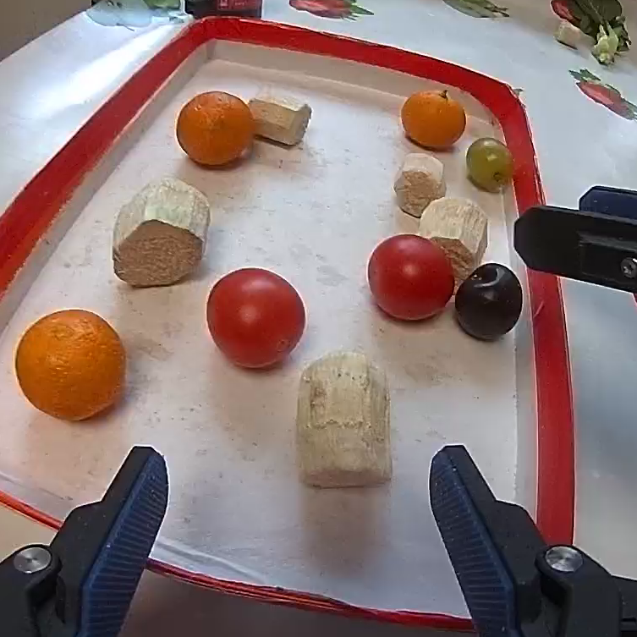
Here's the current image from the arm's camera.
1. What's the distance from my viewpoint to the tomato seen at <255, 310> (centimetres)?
Around 15.9 centimetres.
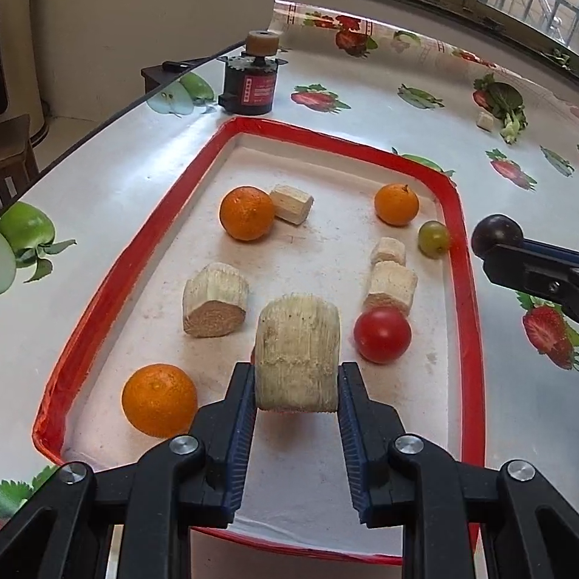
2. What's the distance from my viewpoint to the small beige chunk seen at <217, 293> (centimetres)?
Around 18.0 centimetres.
